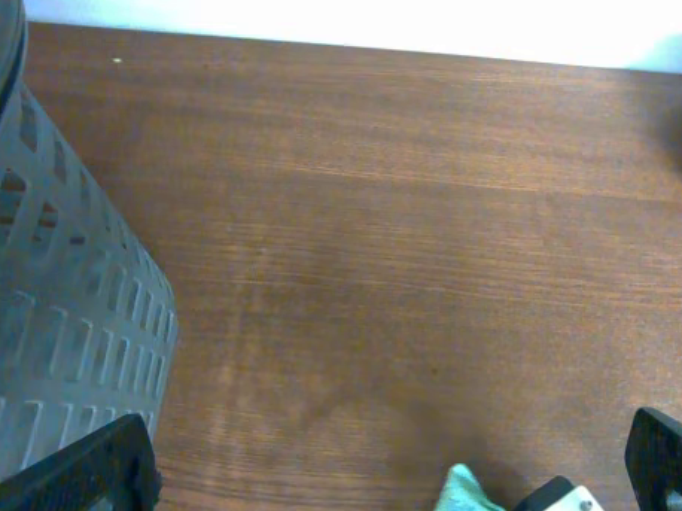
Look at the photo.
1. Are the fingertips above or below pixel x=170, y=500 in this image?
Above.
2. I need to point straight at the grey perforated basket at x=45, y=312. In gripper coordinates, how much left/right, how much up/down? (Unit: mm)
140 mm to the left; 29 mm down.
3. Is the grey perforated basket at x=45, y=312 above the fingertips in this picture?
Yes.
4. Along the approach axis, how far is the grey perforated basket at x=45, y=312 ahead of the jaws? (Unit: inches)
3.8 in.
